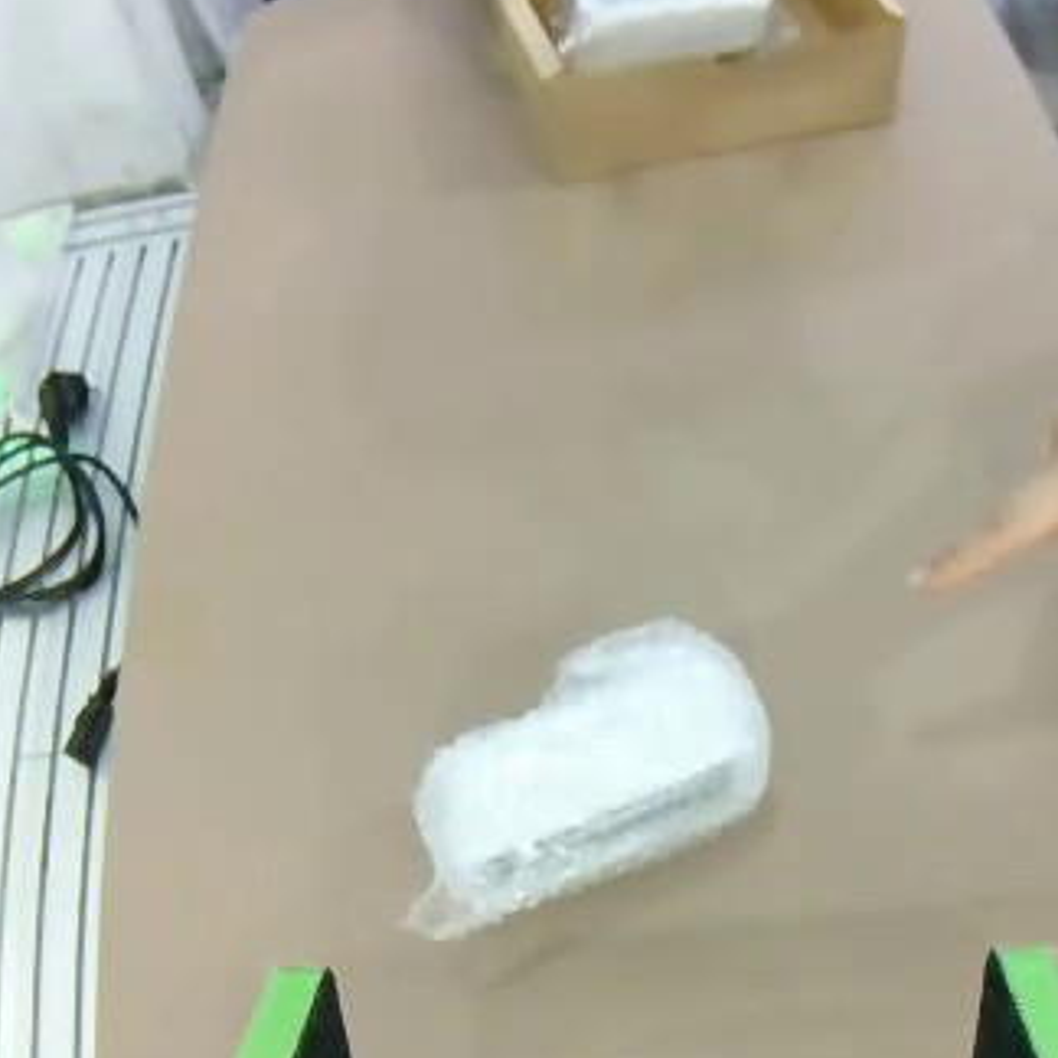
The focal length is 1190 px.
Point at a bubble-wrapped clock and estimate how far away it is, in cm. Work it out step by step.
Location: (595, 772)
Edges: (418, 830), (760, 699)
Size in pixels = √((760 − 418)² + (830 − 699)²) = 366 px
Physical size ≈ 14.9 cm
Depth = focal length × physical size ÷ size in pixels = 1190 × 14.9 ÷ 366 = 48.4 cm
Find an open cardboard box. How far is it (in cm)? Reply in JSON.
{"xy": [808, 80], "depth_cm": 70.3}
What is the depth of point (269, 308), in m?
0.69
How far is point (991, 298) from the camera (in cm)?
68.1
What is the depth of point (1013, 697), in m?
0.56
